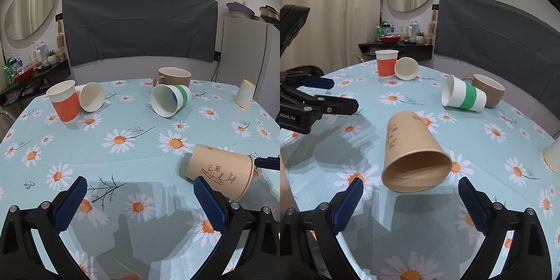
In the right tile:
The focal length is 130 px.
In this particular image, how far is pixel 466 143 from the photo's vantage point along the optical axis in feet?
0.721

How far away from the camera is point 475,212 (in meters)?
0.080

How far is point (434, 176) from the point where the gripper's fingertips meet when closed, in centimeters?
2.8

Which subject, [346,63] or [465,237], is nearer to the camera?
[465,237]

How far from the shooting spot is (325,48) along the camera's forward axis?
2.418ft

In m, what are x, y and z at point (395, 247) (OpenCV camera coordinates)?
(-0.022, 0.109, 0.100)

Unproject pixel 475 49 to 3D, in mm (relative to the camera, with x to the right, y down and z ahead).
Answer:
(414, -650, 740)

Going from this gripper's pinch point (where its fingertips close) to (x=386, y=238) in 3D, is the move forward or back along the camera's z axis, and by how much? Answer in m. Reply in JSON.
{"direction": "back", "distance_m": 0.022}

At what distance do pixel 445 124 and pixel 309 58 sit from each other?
4.228ft

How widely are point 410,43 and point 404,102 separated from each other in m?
0.894

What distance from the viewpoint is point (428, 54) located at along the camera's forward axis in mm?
951

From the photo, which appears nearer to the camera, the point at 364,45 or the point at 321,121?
the point at 321,121

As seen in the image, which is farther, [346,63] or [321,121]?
[346,63]

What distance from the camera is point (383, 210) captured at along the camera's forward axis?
127 millimetres

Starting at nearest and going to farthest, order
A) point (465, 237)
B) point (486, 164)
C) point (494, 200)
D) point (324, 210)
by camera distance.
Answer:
point (324, 210), point (465, 237), point (494, 200), point (486, 164)

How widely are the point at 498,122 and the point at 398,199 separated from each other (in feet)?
0.953

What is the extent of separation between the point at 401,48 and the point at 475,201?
99.0cm

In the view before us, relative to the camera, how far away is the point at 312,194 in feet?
0.384

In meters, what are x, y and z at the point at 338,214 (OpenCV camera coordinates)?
(-0.049, 0.046, 0.060)

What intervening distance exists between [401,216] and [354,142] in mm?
131

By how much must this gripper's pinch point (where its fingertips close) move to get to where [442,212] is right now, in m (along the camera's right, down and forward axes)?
(0.037, 0.043, 0.008)

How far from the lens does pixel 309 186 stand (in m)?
0.123

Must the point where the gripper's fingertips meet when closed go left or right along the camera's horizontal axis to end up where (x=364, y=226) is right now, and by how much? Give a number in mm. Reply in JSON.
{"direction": "left", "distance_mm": 47}

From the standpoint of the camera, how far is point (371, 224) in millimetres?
113

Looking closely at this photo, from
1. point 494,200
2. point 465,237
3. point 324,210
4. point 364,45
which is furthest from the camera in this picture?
point 364,45

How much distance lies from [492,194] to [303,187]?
26.3 cm

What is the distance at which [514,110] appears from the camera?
375 mm
